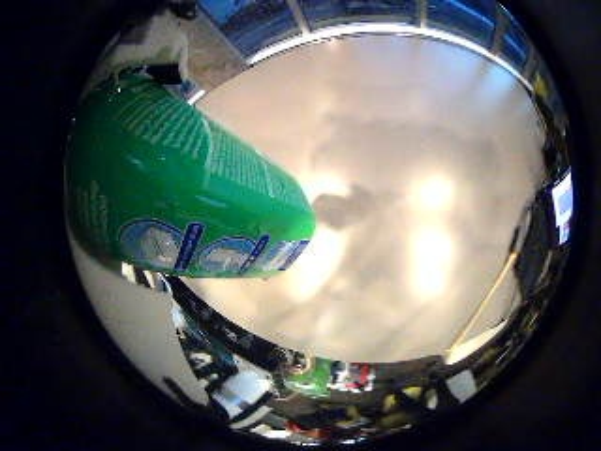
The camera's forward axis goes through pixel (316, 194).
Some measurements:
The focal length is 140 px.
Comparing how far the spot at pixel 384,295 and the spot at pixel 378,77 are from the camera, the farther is the spot at pixel 378,77.
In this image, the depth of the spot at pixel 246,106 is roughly 38.3 centimetres.
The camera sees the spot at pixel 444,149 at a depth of 21.5 centimetres.
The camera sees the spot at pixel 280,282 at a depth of 25.3 centimetres.
